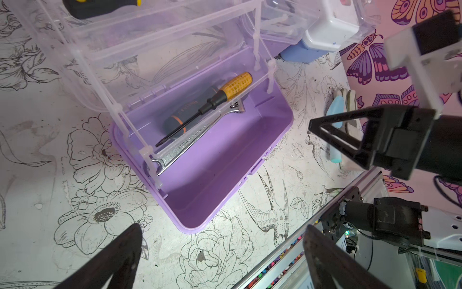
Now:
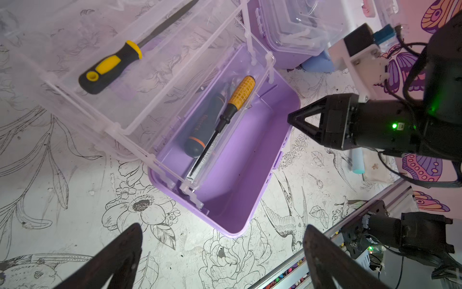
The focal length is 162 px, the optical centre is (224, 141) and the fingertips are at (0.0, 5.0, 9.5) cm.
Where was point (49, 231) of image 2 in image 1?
out of view
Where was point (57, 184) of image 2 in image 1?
out of view
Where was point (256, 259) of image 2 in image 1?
[238, 258]
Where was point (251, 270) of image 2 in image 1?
[233, 269]
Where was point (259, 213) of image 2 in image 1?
[241, 210]
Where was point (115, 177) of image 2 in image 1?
[70, 185]
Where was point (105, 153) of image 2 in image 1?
[54, 157]
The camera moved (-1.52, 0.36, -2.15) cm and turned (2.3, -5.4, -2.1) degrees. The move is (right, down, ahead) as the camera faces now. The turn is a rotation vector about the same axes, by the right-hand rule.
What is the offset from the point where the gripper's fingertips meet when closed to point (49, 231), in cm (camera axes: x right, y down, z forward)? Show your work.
Match in image 1: out of view, so can't triangulate
Depth ≈ 20.1 cm
Right of the camera ≈ -21.7 cm
Down from the camera ≈ 10.5 cm
Offset = (right, down, depth) − fingertips = (-21.7, 10.5, 20.1) − (0.0, 5.0, 9.5) = (-21.7, 5.5, 10.6) cm
Between the fingers? no
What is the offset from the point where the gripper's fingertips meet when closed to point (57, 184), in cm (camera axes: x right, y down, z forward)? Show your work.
Match in image 1: out of view, so can't triangulate
Depth ≈ 21.1 cm
Right of the camera ≈ -21.7 cm
Down from the camera ≈ 5.3 cm
Offset = (right, down, depth) − fingertips = (-21.7, 5.3, 21.1) − (0.0, 5.0, 9.5) = (-21.7, 0.3, 11.6) cm
Between the fingers? no
